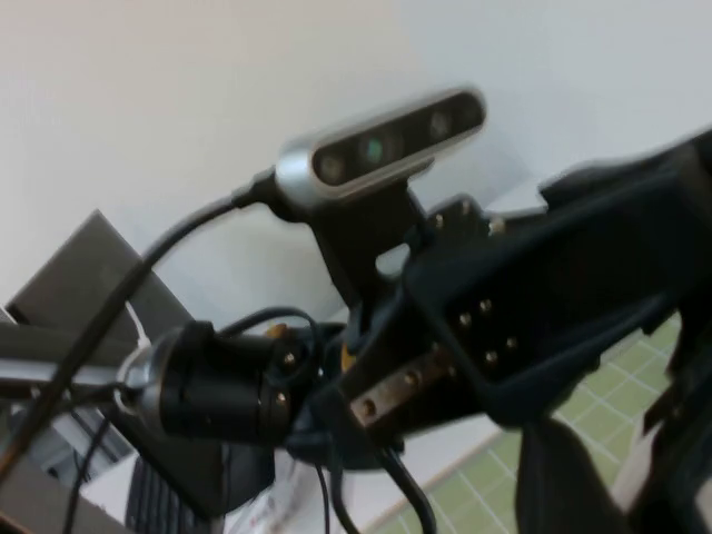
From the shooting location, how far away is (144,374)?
1.049 ft

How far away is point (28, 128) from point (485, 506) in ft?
2.629

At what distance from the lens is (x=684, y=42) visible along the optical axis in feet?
2.525

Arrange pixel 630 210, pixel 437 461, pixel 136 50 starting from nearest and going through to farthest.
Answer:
1. pixel 630 210
2. pixel 437 461
3. pixel 136 50

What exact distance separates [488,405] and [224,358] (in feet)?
0.588

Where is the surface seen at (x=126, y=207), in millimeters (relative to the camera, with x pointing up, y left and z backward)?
(114, 349, -1041)

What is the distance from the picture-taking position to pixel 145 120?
990 millimetres

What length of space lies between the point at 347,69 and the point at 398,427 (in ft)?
2.991

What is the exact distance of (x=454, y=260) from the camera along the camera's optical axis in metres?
0.164

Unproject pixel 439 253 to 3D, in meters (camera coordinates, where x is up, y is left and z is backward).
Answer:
(0.007, -0.022, -0.170)

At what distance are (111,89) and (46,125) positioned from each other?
0.108 meters

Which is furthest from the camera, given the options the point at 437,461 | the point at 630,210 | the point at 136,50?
the point at 136,50

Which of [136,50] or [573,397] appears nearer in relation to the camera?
[573,397]

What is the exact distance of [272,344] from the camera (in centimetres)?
32.5

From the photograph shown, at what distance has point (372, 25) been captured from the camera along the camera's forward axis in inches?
39.75

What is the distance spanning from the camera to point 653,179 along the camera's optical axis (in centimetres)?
14.5

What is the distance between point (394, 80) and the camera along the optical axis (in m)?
1.047

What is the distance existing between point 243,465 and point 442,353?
79.3cm

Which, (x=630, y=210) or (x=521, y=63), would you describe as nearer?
(x=630, y=210)

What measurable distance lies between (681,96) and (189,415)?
2.496 ft

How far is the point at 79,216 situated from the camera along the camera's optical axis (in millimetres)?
1038

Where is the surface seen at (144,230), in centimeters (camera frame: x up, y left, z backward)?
(8.0, 32.8, -106.2)

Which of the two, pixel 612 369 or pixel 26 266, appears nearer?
pixel 612 369
